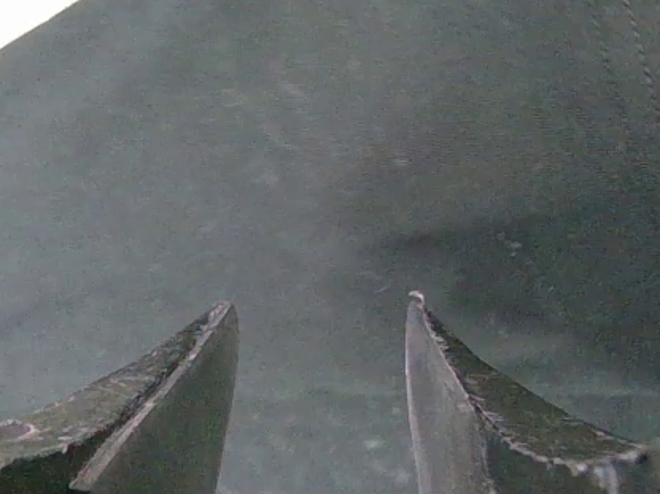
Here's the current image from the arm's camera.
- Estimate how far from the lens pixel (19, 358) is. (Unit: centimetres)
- Its depth is about 26.3cm.
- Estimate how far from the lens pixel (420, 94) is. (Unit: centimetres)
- Its depth is about 14.4cm.
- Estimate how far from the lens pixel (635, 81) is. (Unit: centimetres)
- Its depth is about 12.2cm.
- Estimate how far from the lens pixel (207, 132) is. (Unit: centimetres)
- Its depth is about 17.8cm.
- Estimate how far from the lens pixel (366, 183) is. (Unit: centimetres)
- Its depth is about 15.9cm.
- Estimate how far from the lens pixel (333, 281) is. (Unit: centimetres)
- Its depth is about 17.6cm.
